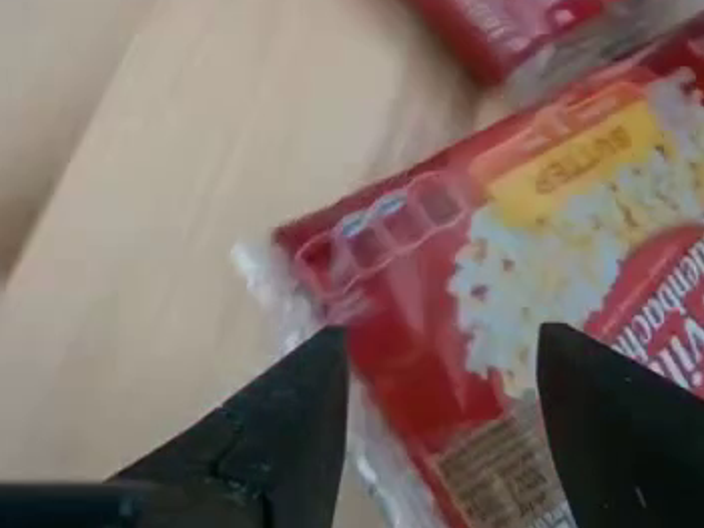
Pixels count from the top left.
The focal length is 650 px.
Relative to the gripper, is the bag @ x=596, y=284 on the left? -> no
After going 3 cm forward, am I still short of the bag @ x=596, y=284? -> yes
